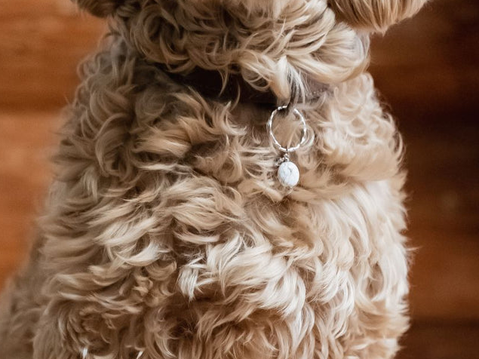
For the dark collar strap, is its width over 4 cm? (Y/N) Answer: N
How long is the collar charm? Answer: ~6 cm
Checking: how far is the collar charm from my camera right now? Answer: ~120 cm
